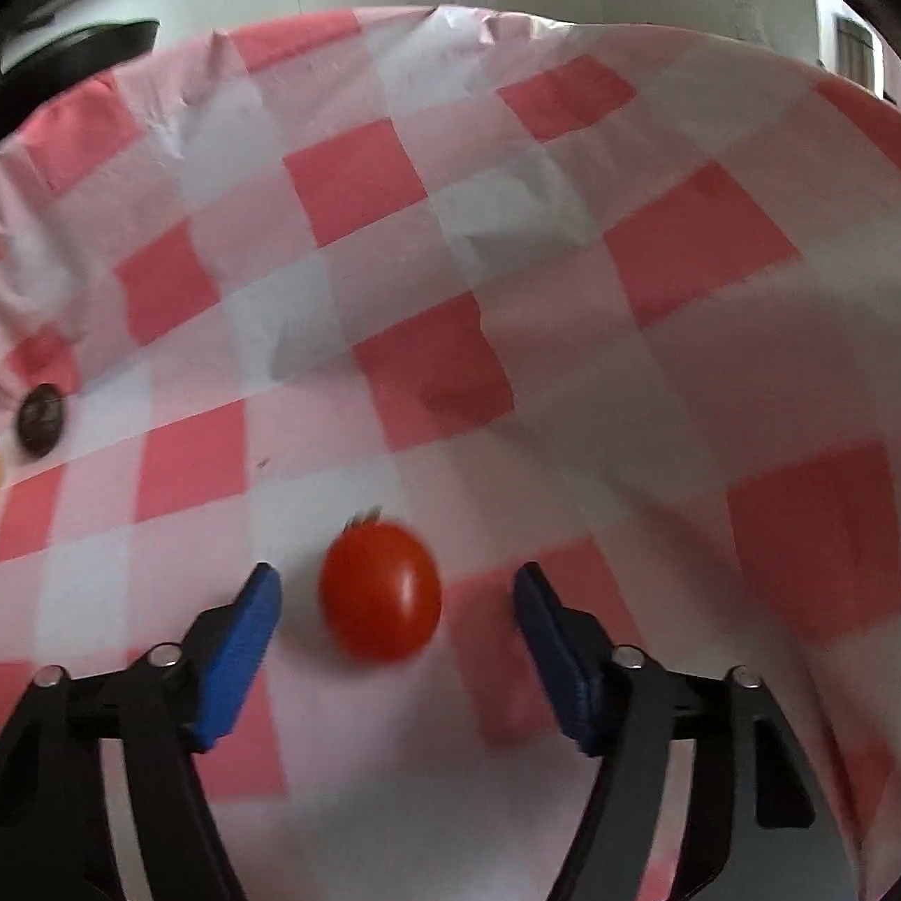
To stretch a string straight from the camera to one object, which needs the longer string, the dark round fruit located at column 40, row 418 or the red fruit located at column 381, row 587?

the dark round fruit

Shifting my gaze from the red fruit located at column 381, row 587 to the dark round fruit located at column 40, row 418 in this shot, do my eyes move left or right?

left

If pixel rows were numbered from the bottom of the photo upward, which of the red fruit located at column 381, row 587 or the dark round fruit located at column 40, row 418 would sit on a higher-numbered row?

the dark round fruit

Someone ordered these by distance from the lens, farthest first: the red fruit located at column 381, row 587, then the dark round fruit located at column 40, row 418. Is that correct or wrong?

wrong

